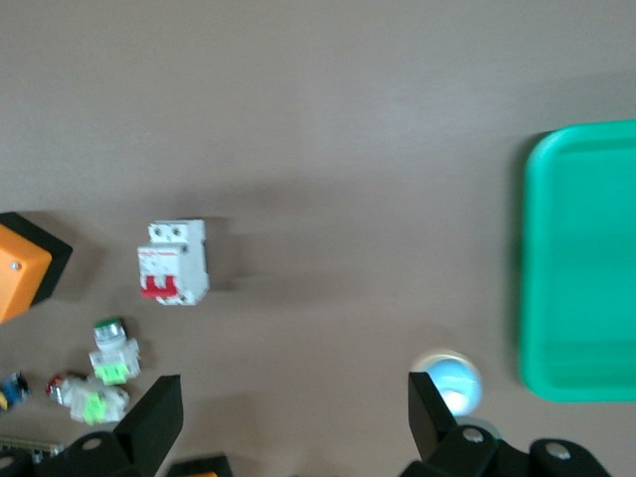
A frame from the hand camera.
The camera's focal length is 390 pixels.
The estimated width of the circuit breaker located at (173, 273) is 2.5 in.
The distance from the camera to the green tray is 14.4 in.
